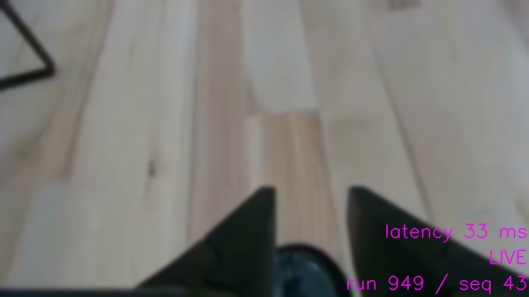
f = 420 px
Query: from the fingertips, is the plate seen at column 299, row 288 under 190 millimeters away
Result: yes
